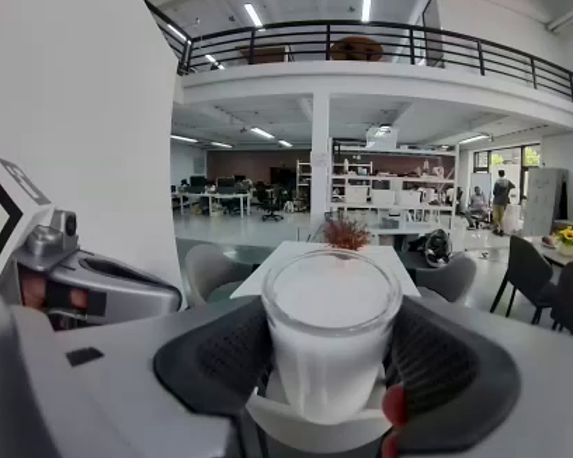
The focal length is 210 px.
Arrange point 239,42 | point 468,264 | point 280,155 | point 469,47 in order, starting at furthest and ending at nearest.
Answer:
point 280,155 > point 239,42 > point 469,47 > point 468,264

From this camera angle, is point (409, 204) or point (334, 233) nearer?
point (334, 233)

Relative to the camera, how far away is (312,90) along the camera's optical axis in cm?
263.5

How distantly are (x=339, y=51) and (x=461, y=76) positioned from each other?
194.0 centimetres

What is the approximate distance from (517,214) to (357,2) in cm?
664.7

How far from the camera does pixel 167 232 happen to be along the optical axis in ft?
5.06

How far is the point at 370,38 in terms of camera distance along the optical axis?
2390 mm

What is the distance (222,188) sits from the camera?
23.757ft

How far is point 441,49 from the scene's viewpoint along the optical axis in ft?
6.62

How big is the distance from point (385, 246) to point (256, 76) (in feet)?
10.11

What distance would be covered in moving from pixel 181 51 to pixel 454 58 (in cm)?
497.4

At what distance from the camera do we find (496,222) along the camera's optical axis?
3.94 meters

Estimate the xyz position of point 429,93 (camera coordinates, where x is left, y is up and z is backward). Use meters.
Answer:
(-1.965, 1.901, -2.166)

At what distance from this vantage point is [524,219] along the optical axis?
310.2cm

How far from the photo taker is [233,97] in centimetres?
301.3

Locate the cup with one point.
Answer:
(327, 326)

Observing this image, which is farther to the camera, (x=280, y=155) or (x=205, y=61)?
(x=280, y=155)

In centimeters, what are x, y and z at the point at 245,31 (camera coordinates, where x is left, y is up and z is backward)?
(91.8, 343.9, -286.5)
